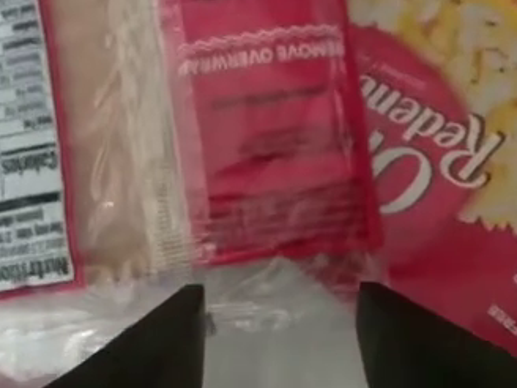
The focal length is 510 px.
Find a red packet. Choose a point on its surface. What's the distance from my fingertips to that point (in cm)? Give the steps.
Where the fingertips would meet: at (284, 315), depth ~ 11.0 cm
Red packet: at (273, 152), depth ~ 11.3 cm
Forward = object depth - fingertip depth = 11.3 - 11.0 = 0.3 cm
Right of the fingertips ~ -0.2 cm
Down from the fingertips ~ -3.5 cm
Distance = sqrt(forward**2 + right**2 + down**2) = sqrt(0.3**2 + (-0.2)**2 + (-3.5)**2) = 3.5 cm
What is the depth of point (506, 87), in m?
0.118
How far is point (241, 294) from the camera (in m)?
0.127
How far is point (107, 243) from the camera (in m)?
0.119
